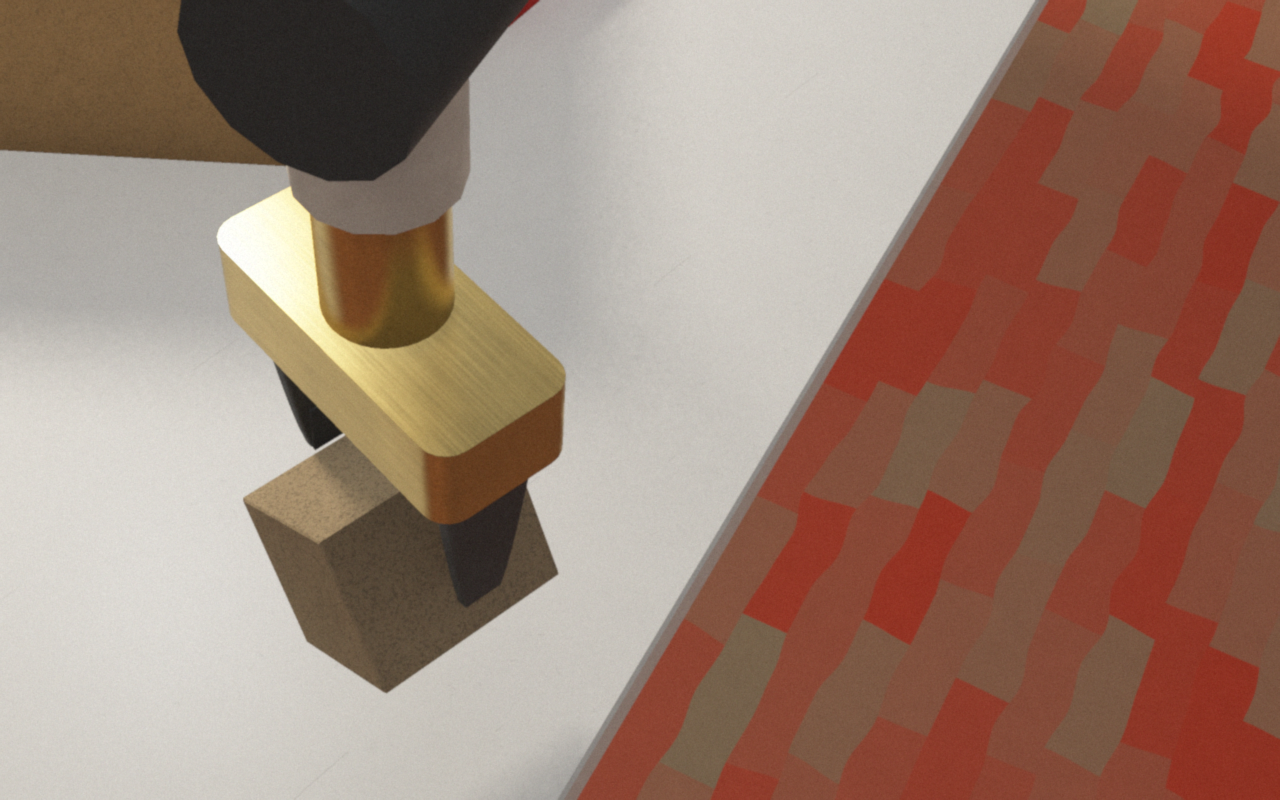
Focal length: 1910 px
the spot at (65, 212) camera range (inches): 39.3
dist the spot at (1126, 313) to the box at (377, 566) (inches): 65.2
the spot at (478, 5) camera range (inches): 21.0
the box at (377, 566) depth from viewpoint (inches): 28.1
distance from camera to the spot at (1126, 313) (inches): 87.5
